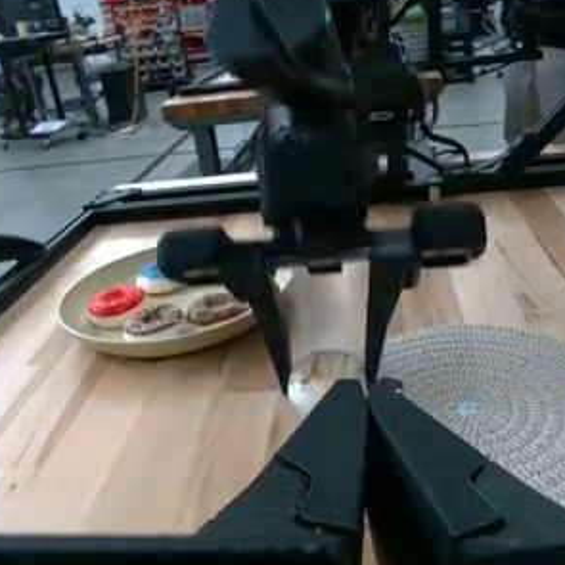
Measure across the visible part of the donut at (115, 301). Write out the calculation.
True size ≈ 4.9 cm
Opposite edges: (93, 325), (133, 286)
Apparent size = √((133 - 93)² + (325 - 286)²) = 56 px
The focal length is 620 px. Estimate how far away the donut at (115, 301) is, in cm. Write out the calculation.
Depth = focal length · true size / apparent size = 620 · 4.9 / 56 = 54.2 cm
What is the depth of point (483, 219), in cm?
35.3
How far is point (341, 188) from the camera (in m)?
0.318
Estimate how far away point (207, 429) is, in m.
0.396
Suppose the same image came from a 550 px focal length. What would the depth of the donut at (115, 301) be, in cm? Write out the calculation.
Depth = focal length · true size / apparent size = 550 · 4.9 / 56 = 48.1 cm
